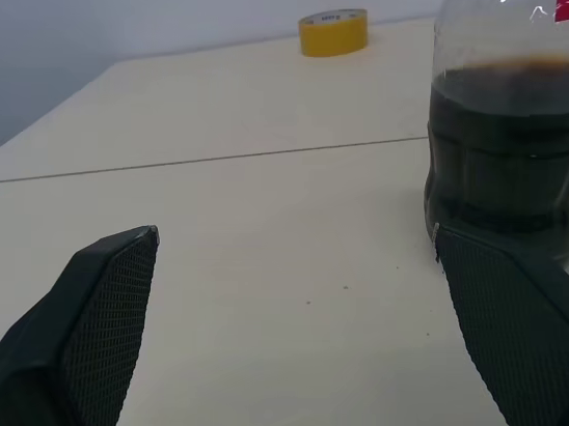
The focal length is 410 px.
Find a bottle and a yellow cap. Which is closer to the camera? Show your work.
Bottle: at (511, 128), depth ~ 13.8 cm
Yellow cap: at (336, 32), depth ~ 48.4 cm
Comparison: 13.8 < 48.4
Closer to the camera: bottle
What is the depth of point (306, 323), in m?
0.166
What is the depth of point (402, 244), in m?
0.197
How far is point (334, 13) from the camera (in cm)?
53.7
